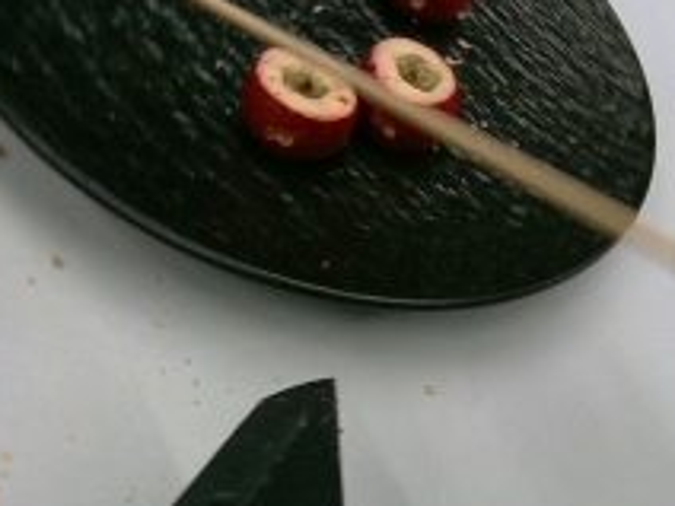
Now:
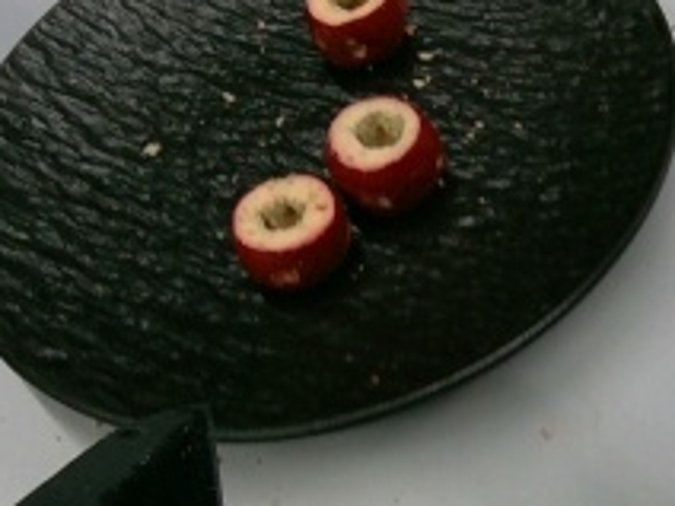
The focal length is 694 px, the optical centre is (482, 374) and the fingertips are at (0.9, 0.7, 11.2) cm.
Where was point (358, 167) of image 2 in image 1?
[390, 88]
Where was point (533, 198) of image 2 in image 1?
[505, 204]
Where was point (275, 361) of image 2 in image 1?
[233, 199]
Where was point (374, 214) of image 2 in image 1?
[373, 136]
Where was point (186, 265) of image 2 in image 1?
[174, 69]
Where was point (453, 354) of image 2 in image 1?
[401, 283]
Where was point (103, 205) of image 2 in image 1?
out of view
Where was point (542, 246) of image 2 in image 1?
[501, 243]
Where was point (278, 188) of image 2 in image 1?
[308, 60]
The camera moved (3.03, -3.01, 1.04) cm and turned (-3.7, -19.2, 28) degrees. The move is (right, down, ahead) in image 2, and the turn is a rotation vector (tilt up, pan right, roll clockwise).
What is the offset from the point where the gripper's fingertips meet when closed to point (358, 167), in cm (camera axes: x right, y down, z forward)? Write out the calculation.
In image 1: (390, 88)
Lens distortion: small
Corrected for the turn = (390, 88) rotated by (3.7, 19.2, -28) degrees = (479, 64)
Shift in x = 479 - 358 = 121 px
Pixels from centre = 479 - 482 = -3 px
Depth = (focal length · move right - pixels from centre · move ahead) / shift = (694 · 3.03 - (-3) · 1.04) / 121 = (2102.82 - (-3.12)) / 121 = 2105.94 / 121 = 17.4 cm
Right of the camera = (x - centre x) · depth / focal length = (358 - 482) · 17.4 / 694 = -3.1 cm
Down from the camera = (y - centre y) · depth / focal length = (167 - 374) · 17.4 / 694 = -5.2 cm
Offset = (right, down, depth) - fingertips = (-3.1, -5.2, 17.4) - (0.9, 0.7, 11.2) = (-4.0, -5.9, 6.2) cm
Between the fingers? no
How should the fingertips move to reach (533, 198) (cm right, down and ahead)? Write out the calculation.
In image 1: (505, 204)
Lens distortion: small
Corrected for the turn = (505, 204) rotated by (3.7, 19.2, -28) degrees = (639, 99)
Shift in x = 639 - 533 = 106 px
Pixels from centre = 639 - 482 = 157 px
Depth = (focal length · move right - pixels from centre · move ahead) / shift = (694 · 3.03 - 157 · 1.04) / 106 = (2102.82 - 163.28) / 106 = 1939.54 / 106 = 18.3 cm
Right of the camera = (x - centre x) · depth / focal length = (533 - 482) · 18.3 / 694 = 1.3 cm
Down from the camera = (y - centre y) · depth / focal length = (198 - 374) · 18.3 / 694 = -4.6 cm
Offset = (right, down, depth) - fingertips = (1.3, -4.6, 18.3) - (0.9, 0.7, 11.2) = (0.4, -5.3, 7.1) cm
Between the fingers? no
